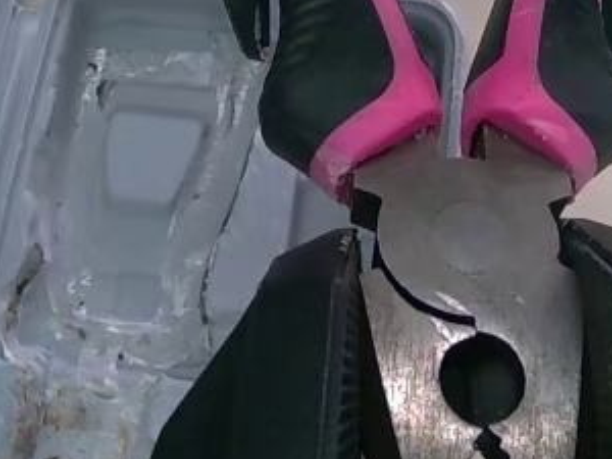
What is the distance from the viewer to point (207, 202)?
0.243 meters

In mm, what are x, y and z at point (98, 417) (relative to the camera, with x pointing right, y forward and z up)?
(-55, 224, -50)

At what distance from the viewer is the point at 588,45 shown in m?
0.101

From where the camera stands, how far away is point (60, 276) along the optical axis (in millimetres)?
232

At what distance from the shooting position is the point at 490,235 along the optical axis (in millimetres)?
89

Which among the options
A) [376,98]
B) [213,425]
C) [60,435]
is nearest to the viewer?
[213,425]

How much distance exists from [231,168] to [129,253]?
0.039 metres

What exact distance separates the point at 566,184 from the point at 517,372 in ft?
0.081

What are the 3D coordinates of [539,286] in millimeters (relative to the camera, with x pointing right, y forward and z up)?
(25, 85, -6)

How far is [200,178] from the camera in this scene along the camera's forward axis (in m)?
0.245

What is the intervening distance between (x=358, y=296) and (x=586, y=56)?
0.045 metres

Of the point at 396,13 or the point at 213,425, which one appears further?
the point at 396,13

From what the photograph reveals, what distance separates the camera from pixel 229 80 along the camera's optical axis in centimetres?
24.8

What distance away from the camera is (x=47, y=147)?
0.236 metres

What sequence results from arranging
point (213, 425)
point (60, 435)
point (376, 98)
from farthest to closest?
point (60, 435), point (376, 98), point (213, 425)

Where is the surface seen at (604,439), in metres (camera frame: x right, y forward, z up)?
(0.029, 0.075, -0.020)

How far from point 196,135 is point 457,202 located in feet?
0.547

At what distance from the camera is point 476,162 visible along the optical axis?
3.70 inches

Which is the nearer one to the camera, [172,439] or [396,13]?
[172,439]

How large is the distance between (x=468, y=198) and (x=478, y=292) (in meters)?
0.013

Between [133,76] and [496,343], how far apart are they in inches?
7.64

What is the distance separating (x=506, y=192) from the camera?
92mm
